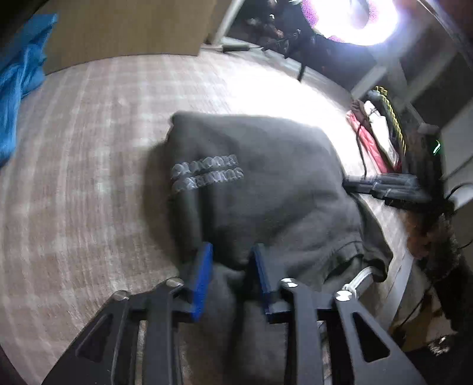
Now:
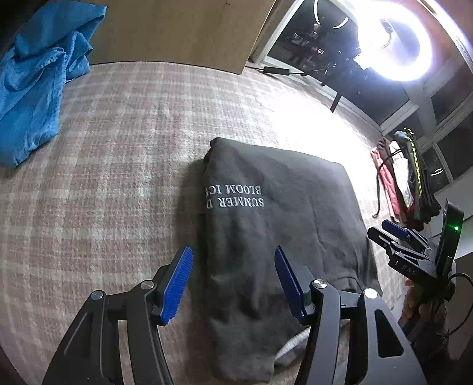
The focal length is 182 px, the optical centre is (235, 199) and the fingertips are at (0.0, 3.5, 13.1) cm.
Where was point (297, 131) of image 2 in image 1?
[265, 99]
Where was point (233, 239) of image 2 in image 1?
[211, 222]
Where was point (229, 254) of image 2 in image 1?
[208, 239]
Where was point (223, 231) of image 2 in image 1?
[197, 214]
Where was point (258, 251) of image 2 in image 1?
[244, 230]
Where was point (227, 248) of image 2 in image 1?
[204, 232]
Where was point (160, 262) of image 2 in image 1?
[132, 264]
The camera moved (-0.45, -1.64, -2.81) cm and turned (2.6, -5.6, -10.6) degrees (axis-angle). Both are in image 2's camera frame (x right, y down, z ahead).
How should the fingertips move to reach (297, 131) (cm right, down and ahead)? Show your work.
Match in image 1: (265, 99)
Lens distortion: too large to triangulate
Depth ≈ 31.0 cm
Right of the camera ≈ 11.6 cm
Down from the camera ≈ -12.8 cm
Offset = (right, down, depth) - fingertips = (11.6, -12.8, 31.0) - (0.0, 3.5, 13.1) = (11.6, -16.3, 17.9) cm
If I closed now, would that point be between the fingertips? no
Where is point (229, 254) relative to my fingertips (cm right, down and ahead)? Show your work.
Match in image 1: (208, 239)
Lens distortion: too large to triangulate
Depth ≈ 14.3 cm
Right of the camera = (x - centre x) · depth / focal length = (229 - 235) · 14.3 / 182 = -0.5 cm
Down from the camera = (y - centre y) · depth / focal length = (254 - 199) · 14.3 / 182 = 4.3 cm
Offset = (right, down, depth) - fingertips = (-0.5, 4.3, 14.3) - (0.0, 3.5, 13.1) = (-0.5, 0.8, 1.2) cm
If I closed now, would that point be between the fingertips? maybe
